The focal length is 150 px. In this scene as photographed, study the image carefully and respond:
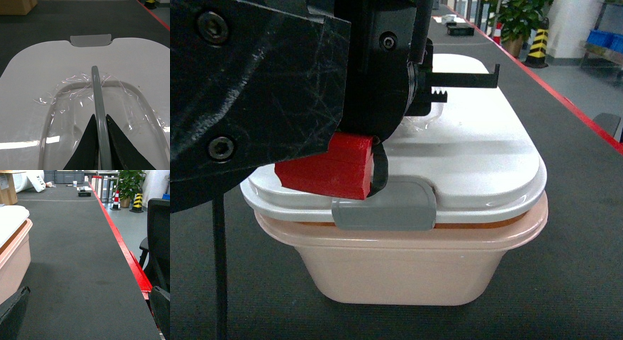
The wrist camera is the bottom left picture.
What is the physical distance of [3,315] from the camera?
71 mm

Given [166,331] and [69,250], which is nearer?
[166,331]

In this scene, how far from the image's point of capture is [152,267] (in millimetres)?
898

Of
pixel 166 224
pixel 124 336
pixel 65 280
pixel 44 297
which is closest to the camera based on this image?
pixel 124 336

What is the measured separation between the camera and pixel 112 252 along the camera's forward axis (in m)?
0.60

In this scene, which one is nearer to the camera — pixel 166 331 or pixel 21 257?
pixel 166 331

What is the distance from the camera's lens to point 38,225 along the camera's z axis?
842 mm

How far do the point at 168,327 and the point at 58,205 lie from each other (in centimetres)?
129.8

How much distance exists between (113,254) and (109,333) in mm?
332

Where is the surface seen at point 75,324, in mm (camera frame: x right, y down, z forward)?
(-20, 150, 317)

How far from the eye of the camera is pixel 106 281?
0.44 meters

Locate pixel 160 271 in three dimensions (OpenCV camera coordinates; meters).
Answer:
(0.410, 0.089, 0.843)

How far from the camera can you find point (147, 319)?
33.8cm

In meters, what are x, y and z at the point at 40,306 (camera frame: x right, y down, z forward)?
(-0.107, 0.123, 0.352)

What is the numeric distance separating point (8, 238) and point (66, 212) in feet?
2.71

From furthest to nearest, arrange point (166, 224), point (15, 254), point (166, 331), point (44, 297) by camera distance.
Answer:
point (166, 224), point (44, 297), point (15, 254), point (166, 331)

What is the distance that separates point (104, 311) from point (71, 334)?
0.09 meters

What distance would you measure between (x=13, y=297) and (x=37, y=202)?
142.7cm

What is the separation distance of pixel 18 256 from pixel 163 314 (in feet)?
1.13

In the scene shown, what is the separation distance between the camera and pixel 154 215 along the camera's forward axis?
721 millimetres

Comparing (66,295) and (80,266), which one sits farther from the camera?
(80,266)

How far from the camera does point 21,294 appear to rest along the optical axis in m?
0.09

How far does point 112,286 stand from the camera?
1.396 ft
